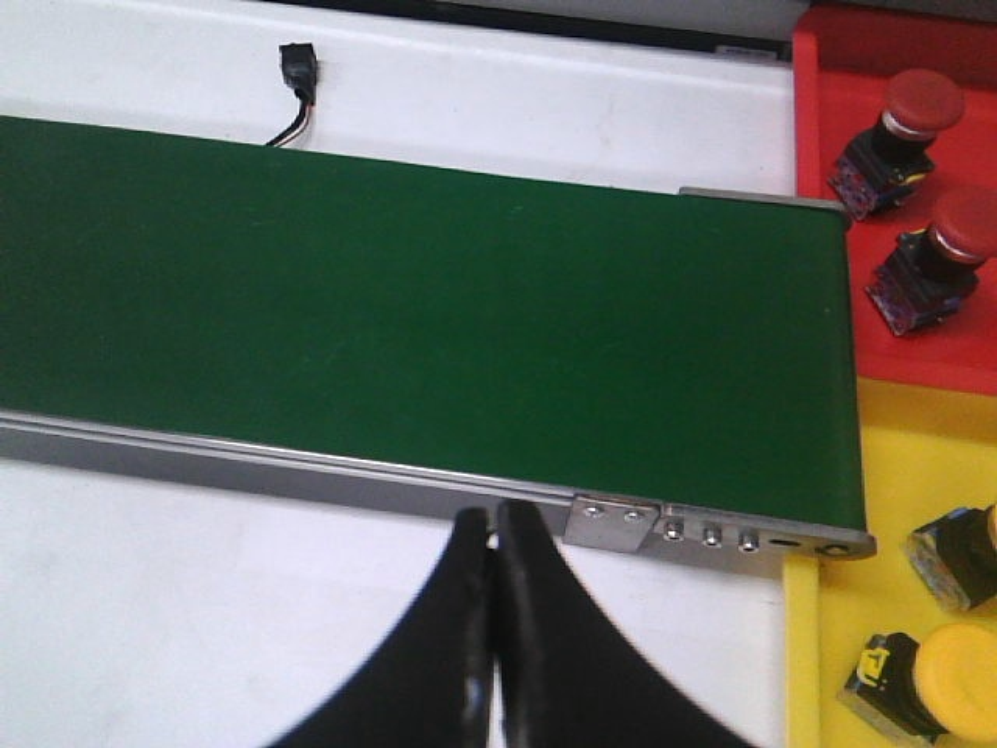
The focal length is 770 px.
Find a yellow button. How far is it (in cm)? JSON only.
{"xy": [957, 658], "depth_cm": 25.9}
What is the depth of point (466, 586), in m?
0.088
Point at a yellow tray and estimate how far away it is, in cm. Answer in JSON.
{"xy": [929, 440], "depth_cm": 37.3}
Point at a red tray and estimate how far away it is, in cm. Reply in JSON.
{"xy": [849, 50], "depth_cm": 47.0}
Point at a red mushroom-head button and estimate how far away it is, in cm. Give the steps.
Position in the image: (926, 102)
Endpoints: (887, 100), (963, 100)
Size in pixels = 963 - 887 = 76 px
Physical size: about 3.5 cm
Distance = focal length * physical size / size in pixels = 770 * 3.5 / 76 = 35.5 cm
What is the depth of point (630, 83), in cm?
48.4
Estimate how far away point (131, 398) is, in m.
0.311
